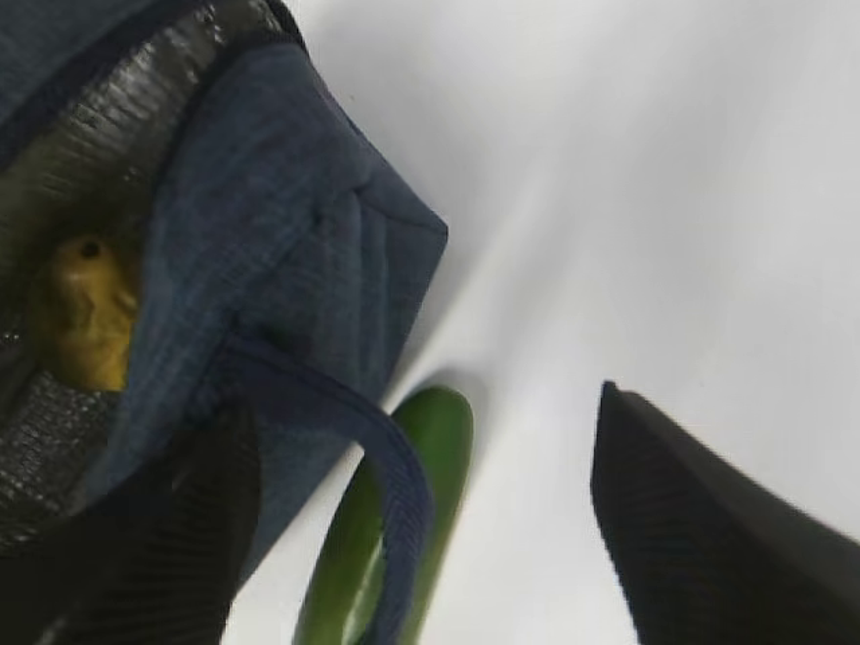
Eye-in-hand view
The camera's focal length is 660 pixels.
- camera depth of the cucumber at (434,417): 26.0 cm
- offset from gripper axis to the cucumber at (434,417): Right by 0.5 cm, down by 7.7 cm
